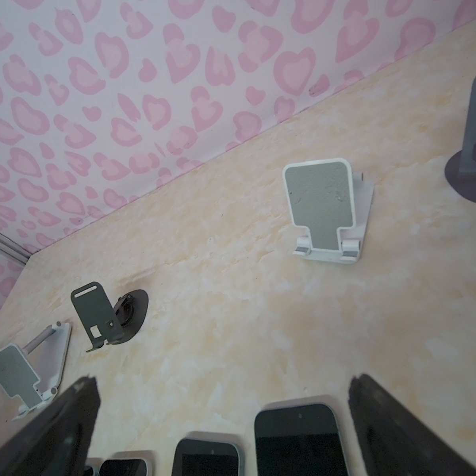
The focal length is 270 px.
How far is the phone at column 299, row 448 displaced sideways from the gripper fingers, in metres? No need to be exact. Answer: 0.06 m right
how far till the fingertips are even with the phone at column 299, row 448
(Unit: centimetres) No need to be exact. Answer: 6 cm
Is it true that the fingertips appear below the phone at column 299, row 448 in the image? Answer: no
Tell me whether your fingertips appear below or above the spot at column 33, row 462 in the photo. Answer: above
